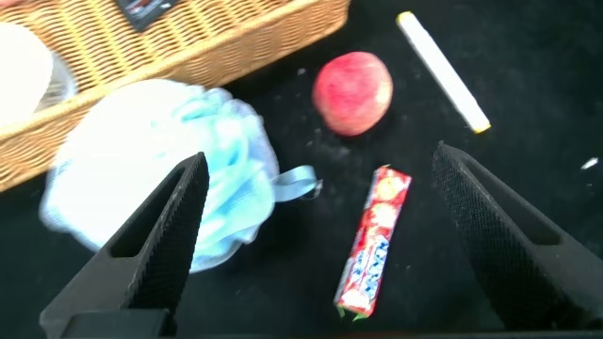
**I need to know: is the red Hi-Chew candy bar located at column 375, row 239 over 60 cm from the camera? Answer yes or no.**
No

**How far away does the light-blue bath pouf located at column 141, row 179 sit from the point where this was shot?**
17.8 cm

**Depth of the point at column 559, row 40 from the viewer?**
35.7 cm

